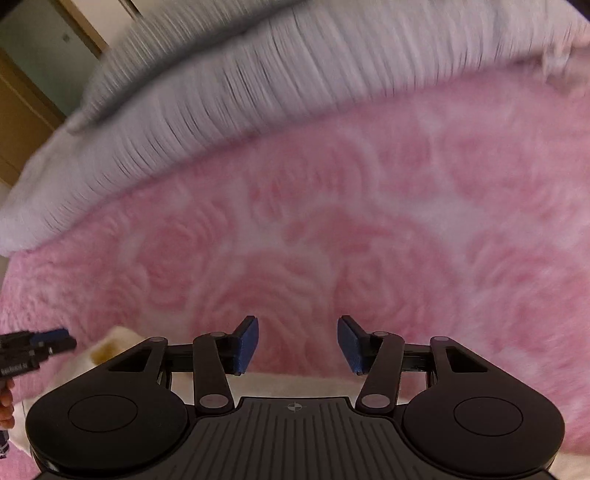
In this image, pixel 72,258 is behind pixel 180,336 by roughly 14cm.
In this image, pixel 149,321 is behind pixel 269,310 by roughly 4cm.
In this image, pixel 174,240 is behind pixel 484,131 by roughly 8cm.
From the viewpoint of this photo, pixel 270,45 is 21cm away.
distance from pixel 180,336 to pixel 72,258 is roughly 32cm
